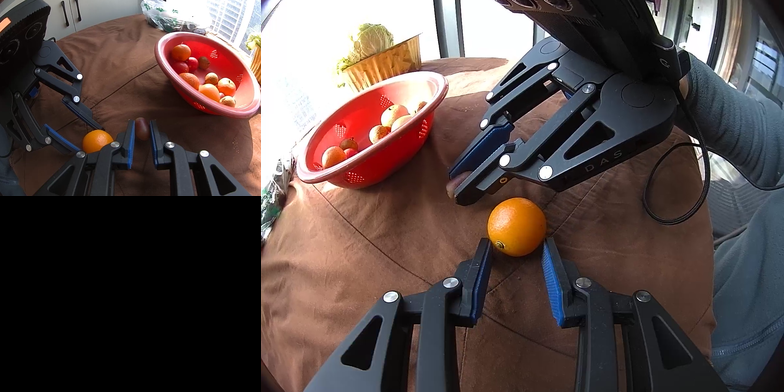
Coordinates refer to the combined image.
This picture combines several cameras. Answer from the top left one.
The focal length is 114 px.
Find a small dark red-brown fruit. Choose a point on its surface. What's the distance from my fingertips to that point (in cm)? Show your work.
Where the fingertips would meet: at (142, 125), depth ≈ 12.9 cm
Small dark red-brown fruit: at (142, 129), depth ≈ 11.6 cm
Forward = object depth − fingertip depth = 11.6 − 12.9 = -1.3 cm
Right of the fingertips ≈ 0.0 cm
Down from the fingertips ≈ 0.0 cm
Straight-line distance = √(forward² + right² + down²) = √((-1.3)² + 0.0² + 0.0²) = 1.3 cm
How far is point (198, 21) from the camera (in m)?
0.275
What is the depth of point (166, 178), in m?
0.095
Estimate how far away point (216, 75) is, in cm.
17.0
